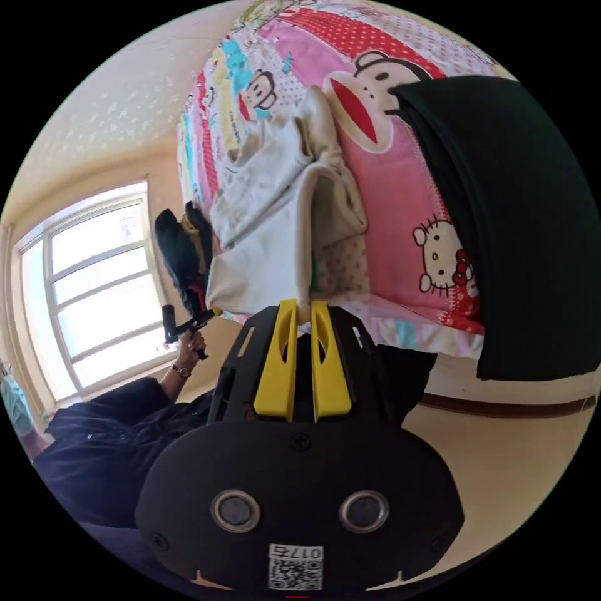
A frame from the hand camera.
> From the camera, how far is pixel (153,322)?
Approx. 121.3 cm.
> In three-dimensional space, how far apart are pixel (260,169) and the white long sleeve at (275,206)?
Approx. 8.2 cm.
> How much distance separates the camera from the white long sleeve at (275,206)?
Approx. 28.5 cm.
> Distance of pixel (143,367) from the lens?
Approx. 110.8 cm.
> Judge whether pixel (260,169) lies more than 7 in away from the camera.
Yes.
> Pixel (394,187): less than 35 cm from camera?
Yes.
